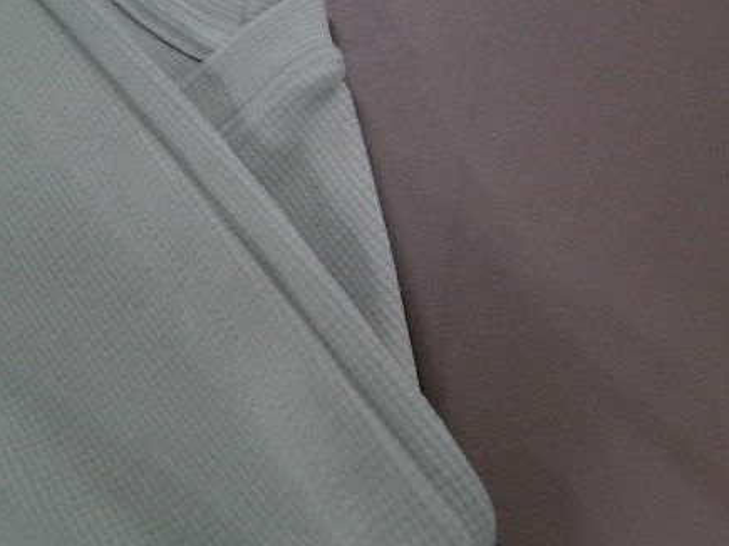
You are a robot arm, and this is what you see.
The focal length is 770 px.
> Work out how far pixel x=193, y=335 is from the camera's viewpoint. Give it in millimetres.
about 184 mm
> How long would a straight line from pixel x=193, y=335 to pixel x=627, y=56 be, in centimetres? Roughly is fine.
about 13 cm
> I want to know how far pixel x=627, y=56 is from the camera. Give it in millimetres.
about 195 mm
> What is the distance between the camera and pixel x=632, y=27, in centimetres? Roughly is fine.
about 20 cm
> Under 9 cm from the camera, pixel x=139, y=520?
nope
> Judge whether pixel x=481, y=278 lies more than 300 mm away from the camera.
nope
